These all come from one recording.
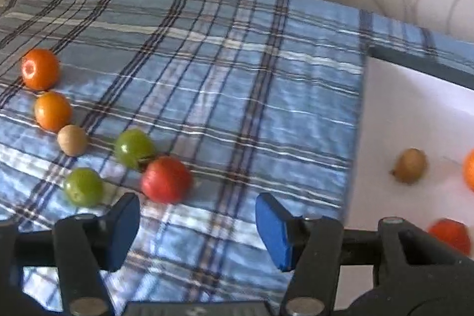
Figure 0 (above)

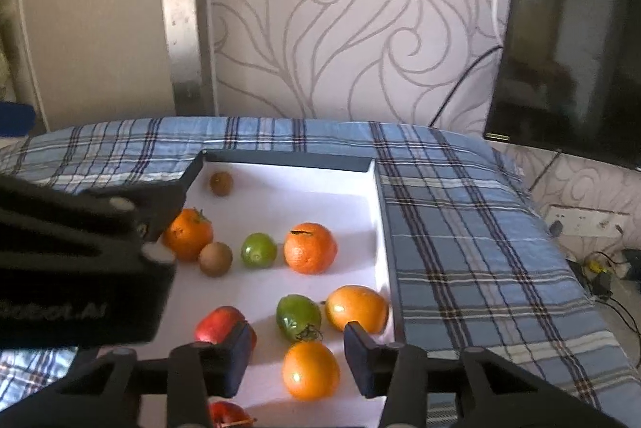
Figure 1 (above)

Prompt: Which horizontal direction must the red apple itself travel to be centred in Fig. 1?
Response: right

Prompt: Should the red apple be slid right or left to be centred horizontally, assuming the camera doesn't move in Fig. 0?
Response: right

